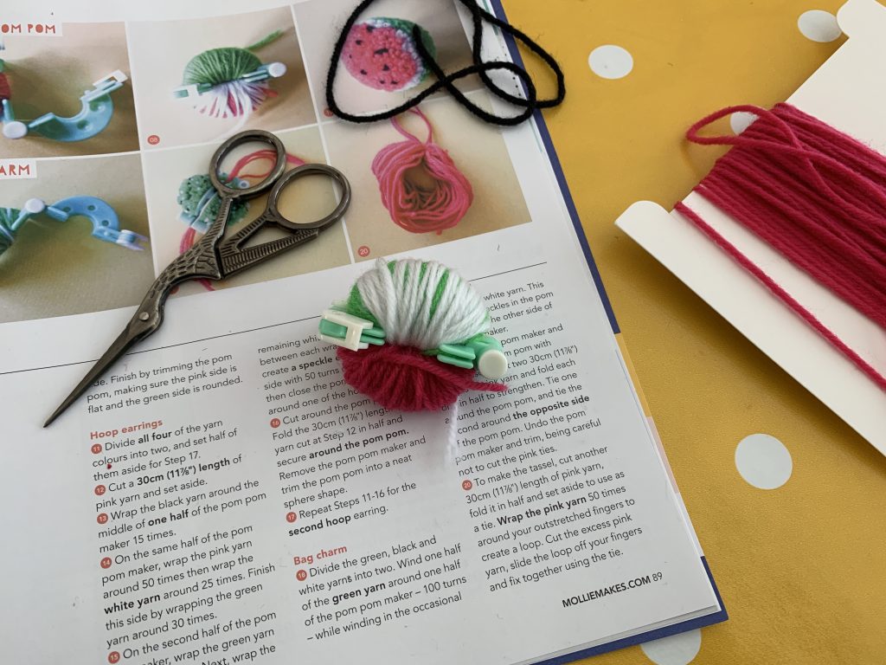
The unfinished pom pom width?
Something like 0.040 m.
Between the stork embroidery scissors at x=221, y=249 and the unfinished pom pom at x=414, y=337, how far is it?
I'd say 0.060 m.
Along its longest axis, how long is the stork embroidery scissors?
About 0.094 m, I think.
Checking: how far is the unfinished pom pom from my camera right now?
Looks like 0.196 m.
